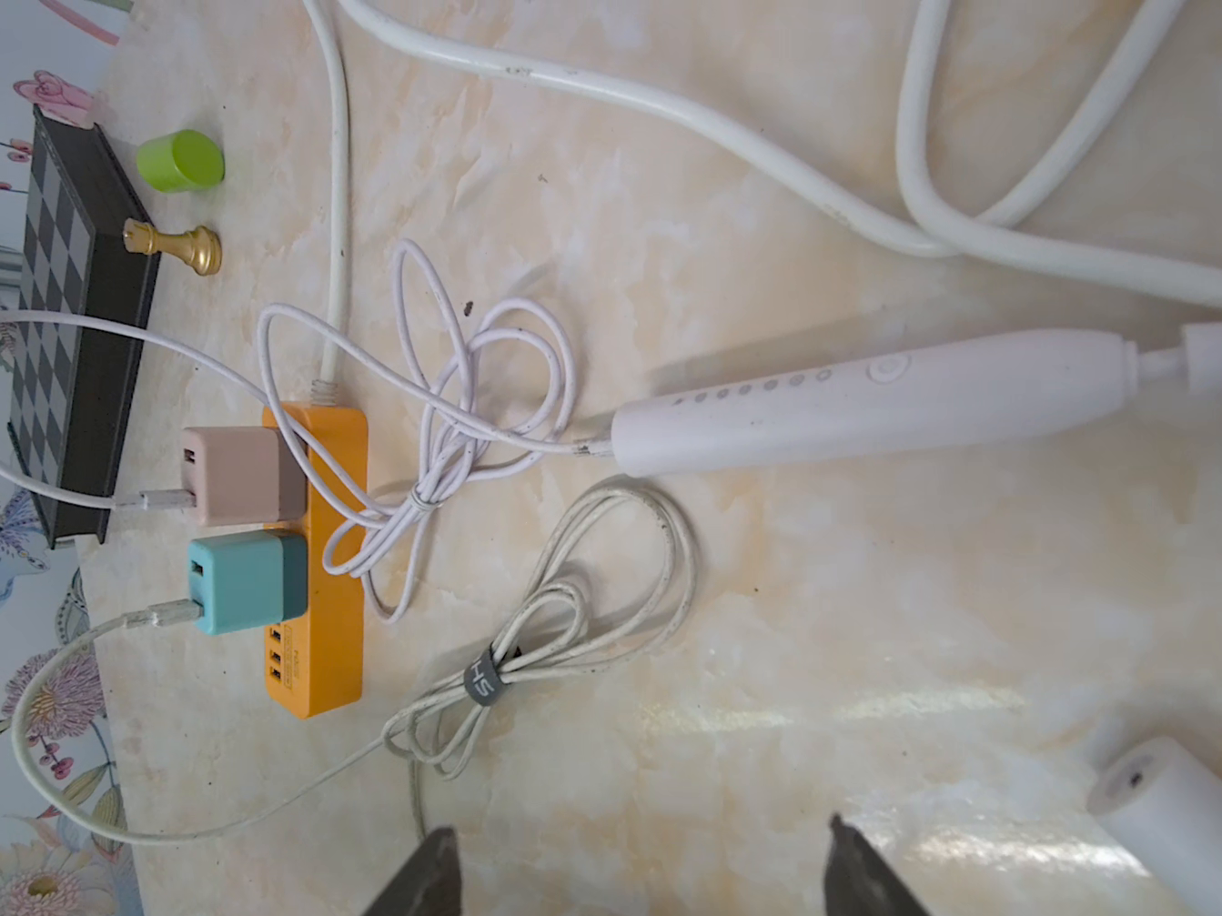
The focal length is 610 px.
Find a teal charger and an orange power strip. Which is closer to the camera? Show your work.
Teal charger: at (247, 570), depth ≈ 28.6 cm
Orange power strip: at (313, 649), depth ≈ 32.1 cm
Compare the depths: 28.6 < 32.1
Closer: teal charger
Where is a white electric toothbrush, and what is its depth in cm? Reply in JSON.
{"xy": [1023, 384], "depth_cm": 13.9}
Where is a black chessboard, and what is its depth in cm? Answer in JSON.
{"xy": [76, 366], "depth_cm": 47.4}
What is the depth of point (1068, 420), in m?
0.139
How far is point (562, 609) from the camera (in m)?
0.254
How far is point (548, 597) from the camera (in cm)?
25.0
